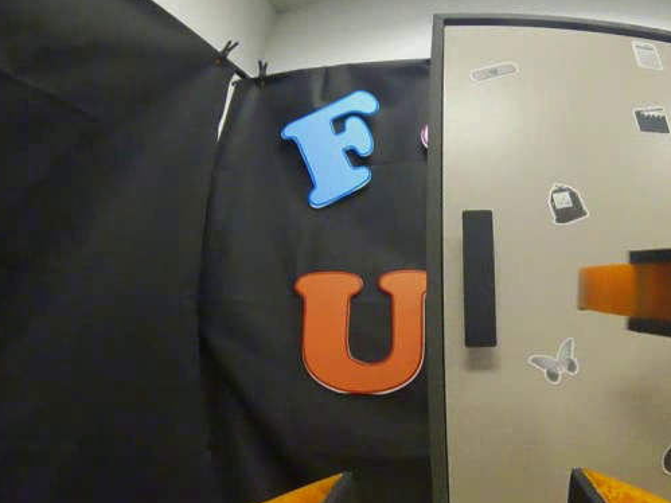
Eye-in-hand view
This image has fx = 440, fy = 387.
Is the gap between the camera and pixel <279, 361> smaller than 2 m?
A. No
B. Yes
B
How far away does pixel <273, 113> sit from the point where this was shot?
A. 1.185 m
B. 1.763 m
A
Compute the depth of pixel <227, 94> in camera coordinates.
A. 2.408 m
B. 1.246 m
B
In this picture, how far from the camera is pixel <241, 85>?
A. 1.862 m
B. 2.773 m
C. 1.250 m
C
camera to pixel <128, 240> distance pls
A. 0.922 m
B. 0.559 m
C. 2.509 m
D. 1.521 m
A
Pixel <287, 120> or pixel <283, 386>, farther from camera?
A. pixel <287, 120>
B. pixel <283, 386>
A
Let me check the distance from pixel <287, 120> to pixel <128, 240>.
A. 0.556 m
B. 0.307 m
A
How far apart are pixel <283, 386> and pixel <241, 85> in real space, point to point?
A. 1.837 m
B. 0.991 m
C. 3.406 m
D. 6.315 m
B
